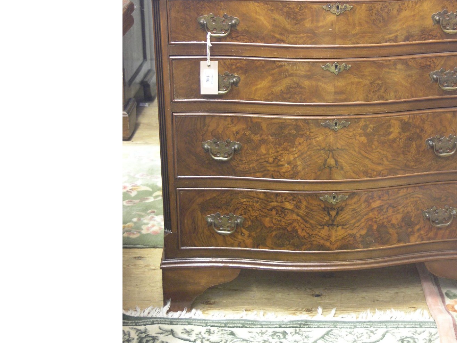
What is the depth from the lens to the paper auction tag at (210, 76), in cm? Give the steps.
Edge pixels: (208, 60), (209, 95)
Actual size across the line of sight ≈ 8.3 cm
Size in pixels = √((209 - 208)² + (95 - 60)²) = 35 px
Focal length ≈ 690 px
Distance from the camera = focal length · actual size / size in pixels = 690 · 8.3 / 35 = 163.6 cm
